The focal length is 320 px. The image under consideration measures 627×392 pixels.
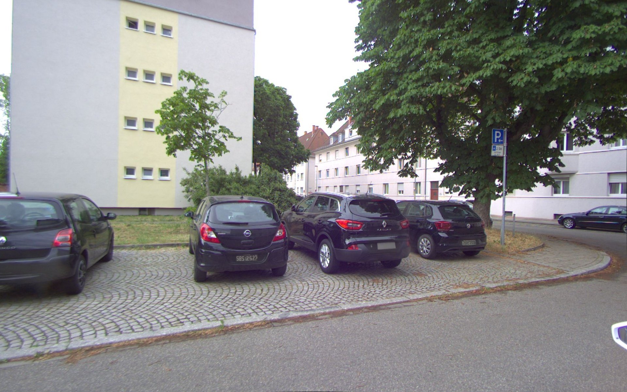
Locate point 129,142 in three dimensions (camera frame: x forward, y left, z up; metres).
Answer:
(18.65, 10.81, 3.09)

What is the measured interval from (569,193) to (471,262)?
2158 cm

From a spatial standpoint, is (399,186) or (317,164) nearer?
(399,186)

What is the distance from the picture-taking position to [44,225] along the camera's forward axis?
4493mm

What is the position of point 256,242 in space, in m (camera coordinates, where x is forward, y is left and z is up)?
(5.60, 1.04, -0.73)

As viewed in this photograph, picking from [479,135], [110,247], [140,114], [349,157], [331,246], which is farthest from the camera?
[349,157]

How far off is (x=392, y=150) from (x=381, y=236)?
6.44 m

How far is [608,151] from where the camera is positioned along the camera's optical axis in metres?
21.3

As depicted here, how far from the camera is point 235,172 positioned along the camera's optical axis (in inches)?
738

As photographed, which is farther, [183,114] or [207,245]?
[183,114]

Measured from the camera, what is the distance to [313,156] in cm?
6451

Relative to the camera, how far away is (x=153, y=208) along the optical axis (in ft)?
63.7

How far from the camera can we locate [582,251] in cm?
924

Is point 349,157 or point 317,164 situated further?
point 317,164

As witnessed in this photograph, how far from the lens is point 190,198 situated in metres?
20.1

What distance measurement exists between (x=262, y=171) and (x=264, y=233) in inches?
556

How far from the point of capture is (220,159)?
20751mm

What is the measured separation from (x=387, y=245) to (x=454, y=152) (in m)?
7.40

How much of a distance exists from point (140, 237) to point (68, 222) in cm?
442

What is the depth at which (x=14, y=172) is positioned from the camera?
16.5 metres

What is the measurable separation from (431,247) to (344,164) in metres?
46.2

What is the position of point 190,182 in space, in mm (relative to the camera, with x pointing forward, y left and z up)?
(18062, 7042, 869)

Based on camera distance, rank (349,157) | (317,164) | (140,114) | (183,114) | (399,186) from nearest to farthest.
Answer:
(183,114) → (140,114) → (399,186) → (349,157) → (317,164)
